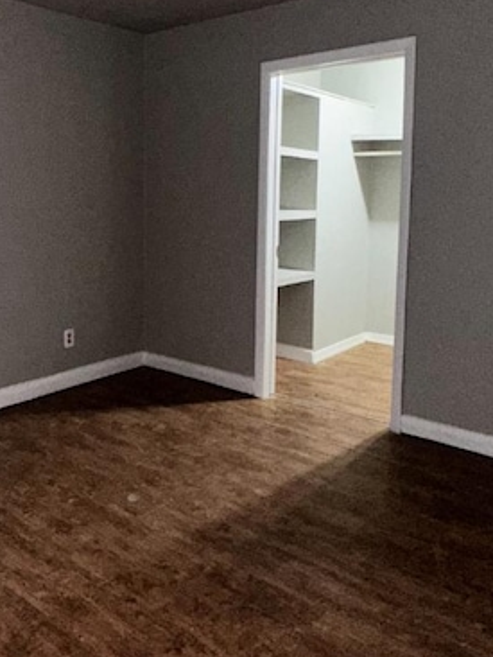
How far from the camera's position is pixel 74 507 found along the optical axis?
2906 mm

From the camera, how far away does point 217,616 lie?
2.29 m

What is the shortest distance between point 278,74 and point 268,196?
0.78 metres

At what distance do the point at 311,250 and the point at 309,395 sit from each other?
1241 mm

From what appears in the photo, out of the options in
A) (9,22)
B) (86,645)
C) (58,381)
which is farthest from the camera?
(58,381)

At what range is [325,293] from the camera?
5.49 metres

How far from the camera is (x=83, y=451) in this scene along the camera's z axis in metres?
3.49

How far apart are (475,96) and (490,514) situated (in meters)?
2.02

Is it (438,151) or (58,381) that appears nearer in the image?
(438,151)

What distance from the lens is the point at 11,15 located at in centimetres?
362

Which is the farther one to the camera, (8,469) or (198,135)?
(198,135)

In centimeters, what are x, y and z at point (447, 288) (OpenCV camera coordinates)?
(104, -25, 378)

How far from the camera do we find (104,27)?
4266 millimetres

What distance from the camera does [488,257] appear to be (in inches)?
143

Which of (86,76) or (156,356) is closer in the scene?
(86,76)

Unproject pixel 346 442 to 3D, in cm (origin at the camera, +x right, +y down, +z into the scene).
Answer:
(51, 59, 389)

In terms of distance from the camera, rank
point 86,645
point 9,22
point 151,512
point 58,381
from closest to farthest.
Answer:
1. point 86,645
2. point 151,512
3. point 9,22
4. point 58,381

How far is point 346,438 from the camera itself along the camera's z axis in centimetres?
394

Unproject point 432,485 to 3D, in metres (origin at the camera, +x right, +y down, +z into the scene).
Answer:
(0.84, 0.70, 3.42)

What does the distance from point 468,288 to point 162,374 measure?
88.5 inches

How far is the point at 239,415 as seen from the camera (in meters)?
4.20

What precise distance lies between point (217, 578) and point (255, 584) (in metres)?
0.13

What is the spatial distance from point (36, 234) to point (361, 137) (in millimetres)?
2966
